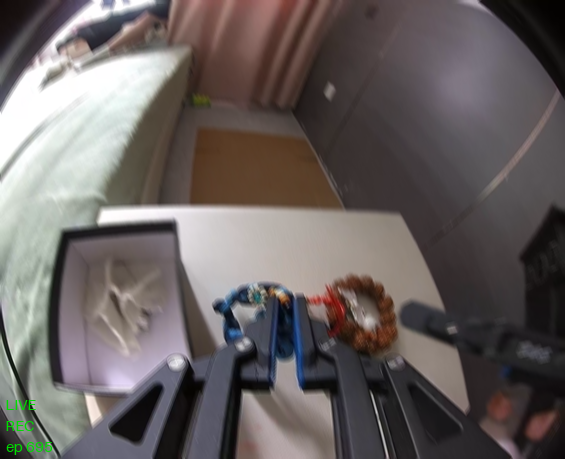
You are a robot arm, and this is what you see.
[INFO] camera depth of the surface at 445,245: 0.539 metres.
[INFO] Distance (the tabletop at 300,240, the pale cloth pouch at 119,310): 0.191 metres.
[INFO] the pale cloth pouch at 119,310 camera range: 0.119 metres.
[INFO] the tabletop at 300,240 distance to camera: 0.242 metres.
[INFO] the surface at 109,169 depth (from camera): 0.218 metres.
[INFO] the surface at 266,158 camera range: 1.036 metres.
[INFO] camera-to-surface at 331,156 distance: 1.083 metres.
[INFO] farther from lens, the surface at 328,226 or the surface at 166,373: The surface at 328,226.
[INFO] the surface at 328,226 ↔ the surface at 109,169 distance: 0.315 metres.
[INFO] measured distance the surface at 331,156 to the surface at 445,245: 0.762 metres.
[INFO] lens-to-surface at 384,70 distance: 0.637 metres.
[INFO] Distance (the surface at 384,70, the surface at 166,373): 1.098 metres.
